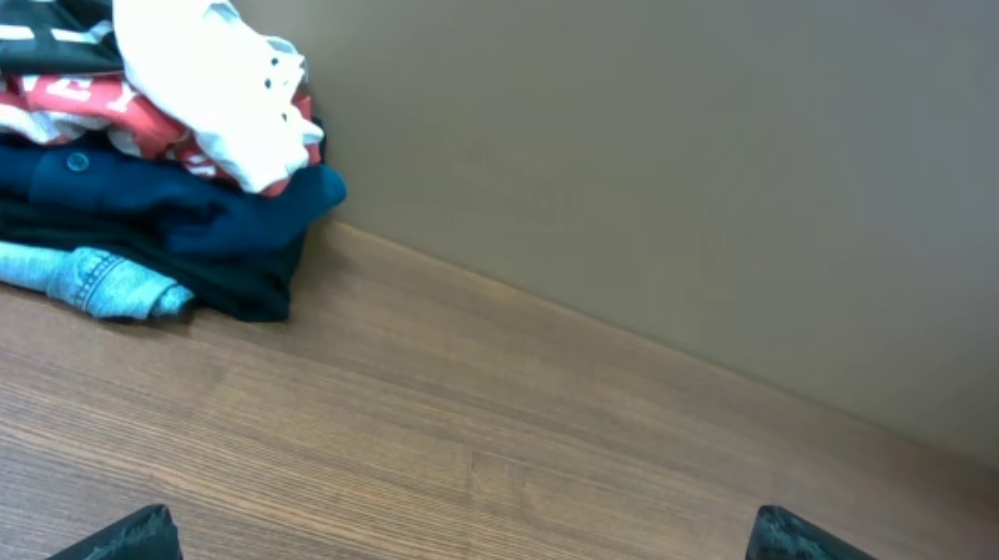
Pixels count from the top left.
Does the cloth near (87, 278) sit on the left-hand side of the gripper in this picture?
Yes
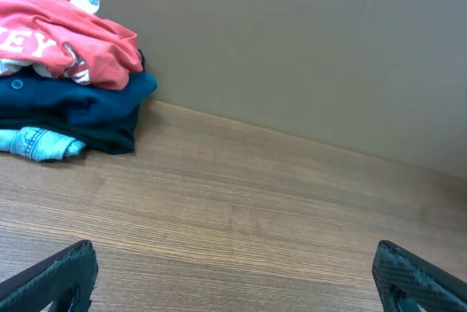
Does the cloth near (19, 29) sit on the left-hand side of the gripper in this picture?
Yes
